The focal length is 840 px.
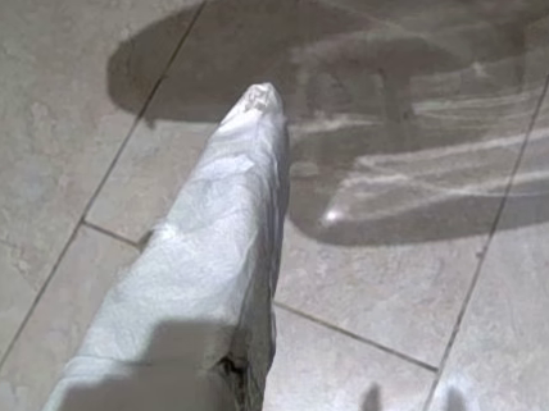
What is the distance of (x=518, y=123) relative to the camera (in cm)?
77.7

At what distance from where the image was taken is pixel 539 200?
0.752 meters

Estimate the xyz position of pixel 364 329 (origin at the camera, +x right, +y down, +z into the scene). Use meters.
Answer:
(0.077, 0.106, 0.729)

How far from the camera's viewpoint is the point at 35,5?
0.860 metres

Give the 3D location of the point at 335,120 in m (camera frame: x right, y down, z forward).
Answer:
(0.056, -0.081, 0.794)

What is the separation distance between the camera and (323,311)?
29.05 inches

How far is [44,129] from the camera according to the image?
0.816 m

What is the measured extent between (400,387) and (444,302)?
82 millimetres

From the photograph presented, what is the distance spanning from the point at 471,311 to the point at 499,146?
0.522ft

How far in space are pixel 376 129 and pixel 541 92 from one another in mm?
163

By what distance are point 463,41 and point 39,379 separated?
495mm

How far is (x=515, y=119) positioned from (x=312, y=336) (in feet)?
0.910

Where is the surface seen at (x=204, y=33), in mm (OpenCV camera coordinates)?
(-69, -170, 835)

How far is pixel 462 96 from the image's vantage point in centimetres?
79.1

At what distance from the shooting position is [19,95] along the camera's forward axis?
83.1cm

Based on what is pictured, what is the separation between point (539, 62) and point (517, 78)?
0.029 meters

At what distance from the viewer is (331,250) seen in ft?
2.475

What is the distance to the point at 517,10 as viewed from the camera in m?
0.815
